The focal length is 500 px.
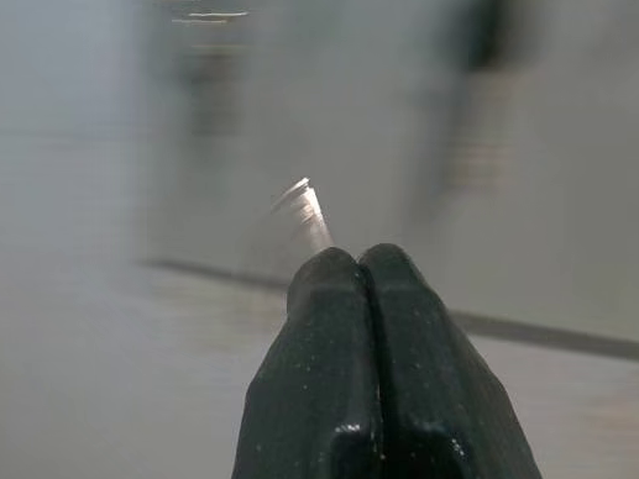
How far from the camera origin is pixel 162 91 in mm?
253

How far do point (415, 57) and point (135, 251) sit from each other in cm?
19.2

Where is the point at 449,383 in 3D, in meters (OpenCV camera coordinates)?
(0.016, 0.018, 0.062)

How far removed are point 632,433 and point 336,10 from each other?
23.4 cm

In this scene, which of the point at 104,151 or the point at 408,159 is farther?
the point at 104,151

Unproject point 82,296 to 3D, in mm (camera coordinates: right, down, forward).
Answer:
(-155, 38, 321)

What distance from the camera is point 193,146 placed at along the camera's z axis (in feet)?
0.840

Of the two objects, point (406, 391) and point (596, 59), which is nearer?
point (406, 391)

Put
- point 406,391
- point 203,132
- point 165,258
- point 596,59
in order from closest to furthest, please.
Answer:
point 406,391, point 596,59, point 203,132, point 165,258

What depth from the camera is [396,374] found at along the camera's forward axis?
6.3cm

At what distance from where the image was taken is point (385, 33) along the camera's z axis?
8.26 inches

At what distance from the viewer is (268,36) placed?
226mm

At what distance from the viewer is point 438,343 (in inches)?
2.61

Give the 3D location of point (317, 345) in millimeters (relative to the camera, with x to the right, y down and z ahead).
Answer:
(0, 14, 65)

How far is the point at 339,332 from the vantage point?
67mm

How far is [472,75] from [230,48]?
4.38 inches

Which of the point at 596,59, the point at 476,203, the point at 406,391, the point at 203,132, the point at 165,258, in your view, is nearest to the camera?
the point at 406,391

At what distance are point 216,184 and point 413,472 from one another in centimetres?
21.7

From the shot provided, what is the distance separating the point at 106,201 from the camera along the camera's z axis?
0.955 feet

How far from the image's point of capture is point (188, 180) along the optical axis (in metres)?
0.264

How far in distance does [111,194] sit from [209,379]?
0.126m

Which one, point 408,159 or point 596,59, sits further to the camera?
point 408,159

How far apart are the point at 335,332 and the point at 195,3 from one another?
0.708 ft
